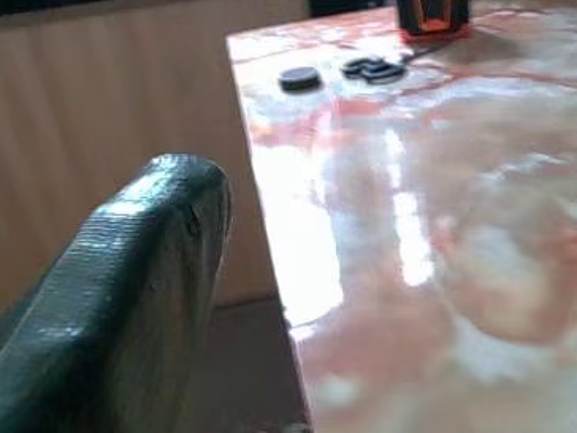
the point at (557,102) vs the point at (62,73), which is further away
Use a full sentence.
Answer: In this photo, of the point at (557,102) and the point at (62,73), the more distant one is the point at (62,73).
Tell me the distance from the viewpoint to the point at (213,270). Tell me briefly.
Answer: The depth of the point at (213,270) is 10.5 cm.
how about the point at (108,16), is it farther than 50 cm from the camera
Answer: yes
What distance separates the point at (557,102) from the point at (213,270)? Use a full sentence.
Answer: As the crow flies, the point at (557,102) to the point at (213,270) is 43.1 cm.
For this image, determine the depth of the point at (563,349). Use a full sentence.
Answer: Looking through the camera, the point at (563,349) is about 25.9 cm away.
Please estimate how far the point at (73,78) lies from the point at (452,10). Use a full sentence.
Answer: Measured in 3D, the distance from the point at (73,78) to the point at (452,10) is 72.6 cm.
